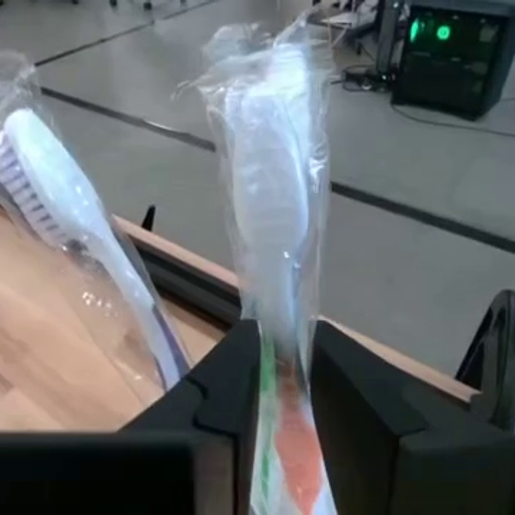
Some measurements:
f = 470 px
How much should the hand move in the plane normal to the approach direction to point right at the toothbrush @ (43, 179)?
Left: 5.5 cm, up: 3.5 cm.

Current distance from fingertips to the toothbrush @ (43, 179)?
~6.6 cm.

